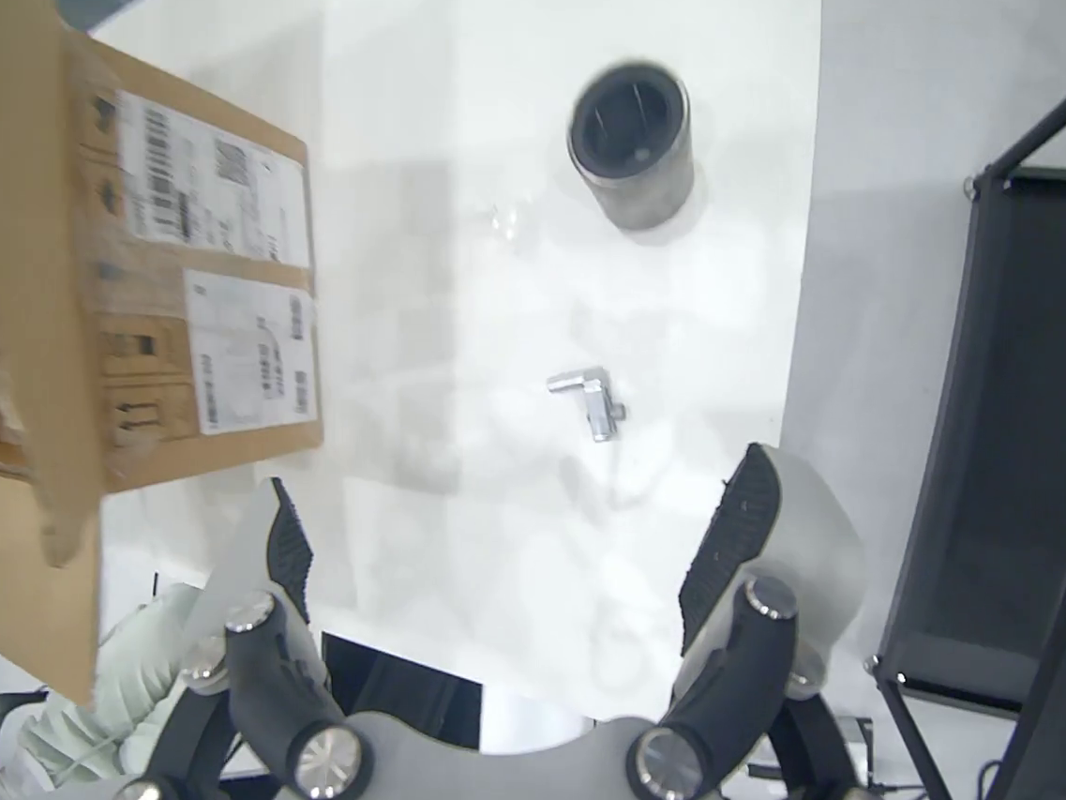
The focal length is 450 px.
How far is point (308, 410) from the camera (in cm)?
35.2
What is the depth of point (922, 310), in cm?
66.6
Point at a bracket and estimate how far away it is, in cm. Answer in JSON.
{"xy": [590, 397], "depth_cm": 25.8}
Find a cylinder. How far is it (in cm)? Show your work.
Location: (630, 148)
Opposite edges: (568, 150), (691, 142)
Size in pixels = √((691 − 568)² + (150 − 142)²) = 123 px
Real size ≈ 5.2 cm
Depth = focal length × real size / size in pixels = 450 × 5.2 / 123 = 19.0 cm
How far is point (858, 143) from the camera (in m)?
0.658
